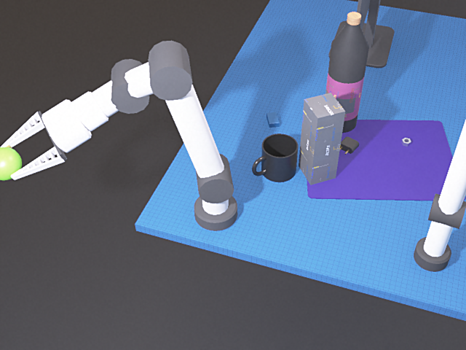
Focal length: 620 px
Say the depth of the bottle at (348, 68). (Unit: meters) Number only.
1.44
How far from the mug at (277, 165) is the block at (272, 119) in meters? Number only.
0.22
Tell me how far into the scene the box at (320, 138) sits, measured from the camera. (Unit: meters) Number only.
1.35
